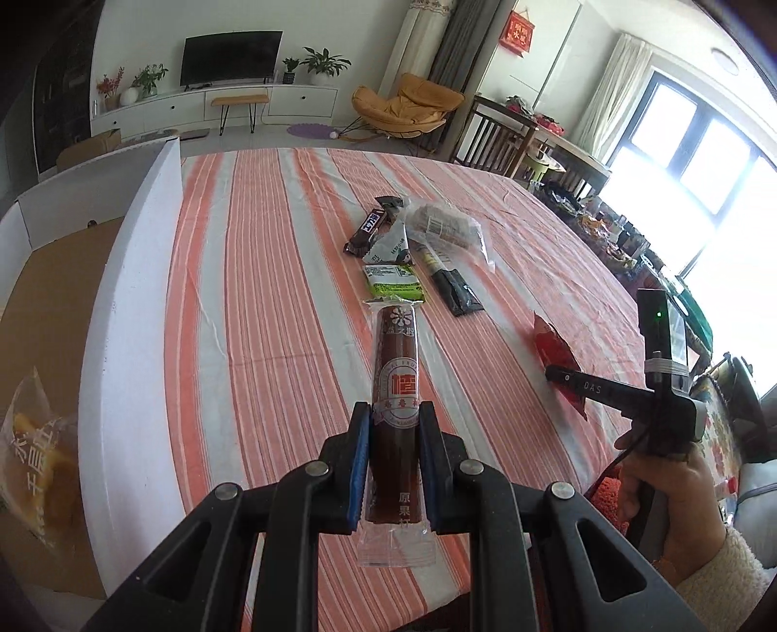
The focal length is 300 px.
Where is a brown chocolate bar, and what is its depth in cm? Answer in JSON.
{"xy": [395, 494], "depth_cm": 9.3}
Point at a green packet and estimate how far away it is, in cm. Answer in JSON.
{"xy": [387, 279], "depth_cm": 30.6}
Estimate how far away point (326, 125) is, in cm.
218.6
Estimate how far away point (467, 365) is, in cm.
28.0
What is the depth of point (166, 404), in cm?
17.4
